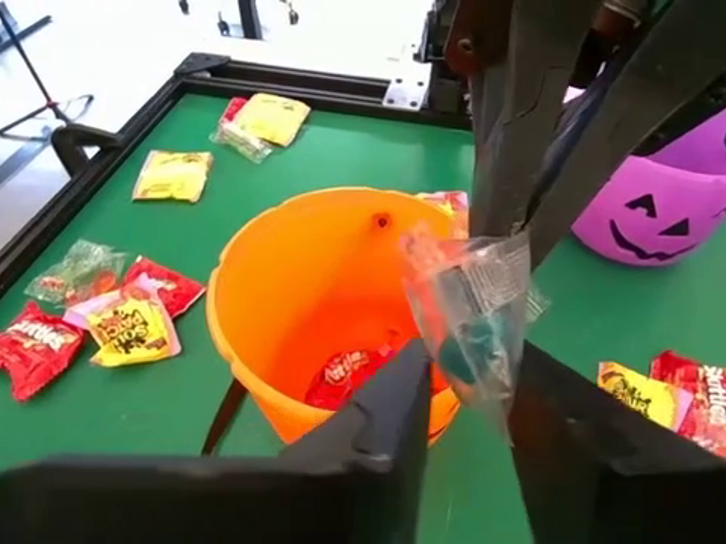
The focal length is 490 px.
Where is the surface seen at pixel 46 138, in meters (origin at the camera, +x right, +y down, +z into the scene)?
(-1.276, -0.542, 2.081)

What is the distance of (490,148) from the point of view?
0.123 metres

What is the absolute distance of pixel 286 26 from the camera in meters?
2.572

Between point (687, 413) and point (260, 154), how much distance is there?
1.670 feet

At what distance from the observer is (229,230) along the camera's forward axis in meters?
0.518

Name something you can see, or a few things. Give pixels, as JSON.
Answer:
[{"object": "clear packet", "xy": [478, 324]}]

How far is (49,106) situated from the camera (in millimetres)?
2214

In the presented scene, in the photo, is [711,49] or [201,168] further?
[201,168]

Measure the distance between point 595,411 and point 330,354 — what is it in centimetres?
34.3

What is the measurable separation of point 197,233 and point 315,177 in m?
0.146

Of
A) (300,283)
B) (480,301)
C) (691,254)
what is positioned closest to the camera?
(480,301)

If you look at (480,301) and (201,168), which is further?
(201,168)

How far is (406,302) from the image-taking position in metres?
0.401

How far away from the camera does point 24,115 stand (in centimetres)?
218.4

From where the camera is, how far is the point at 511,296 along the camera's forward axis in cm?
10.0

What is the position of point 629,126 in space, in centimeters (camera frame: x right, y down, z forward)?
(6.3, -3.4, 11.0)

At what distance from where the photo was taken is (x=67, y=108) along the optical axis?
2213mm

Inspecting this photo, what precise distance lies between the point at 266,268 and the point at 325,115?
373 millimetres
